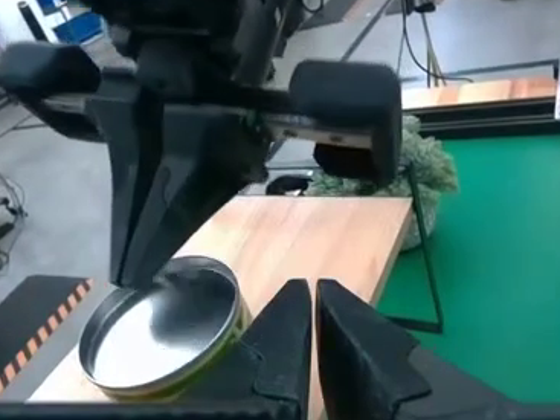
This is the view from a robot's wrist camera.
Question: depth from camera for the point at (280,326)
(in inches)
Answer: about 3.2 in

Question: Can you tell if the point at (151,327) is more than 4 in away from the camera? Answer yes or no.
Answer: yes

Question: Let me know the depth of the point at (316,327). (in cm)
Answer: about 9.2 cm

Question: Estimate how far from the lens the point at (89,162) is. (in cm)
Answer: about 368.1 cm

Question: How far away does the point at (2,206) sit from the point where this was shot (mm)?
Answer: about 3289 mm

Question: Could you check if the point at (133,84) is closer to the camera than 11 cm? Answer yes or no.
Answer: no

